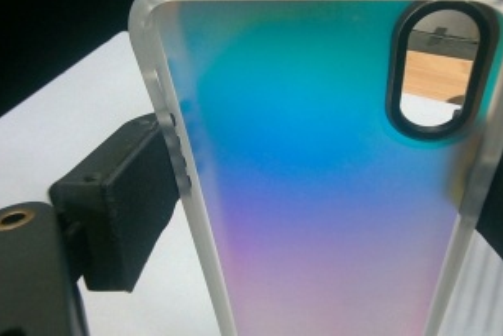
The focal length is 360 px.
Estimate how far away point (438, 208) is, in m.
0.087
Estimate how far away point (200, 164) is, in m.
0.089
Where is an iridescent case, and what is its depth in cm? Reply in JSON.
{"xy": [328, 192], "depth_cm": 9.0}
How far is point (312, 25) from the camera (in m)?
0.068
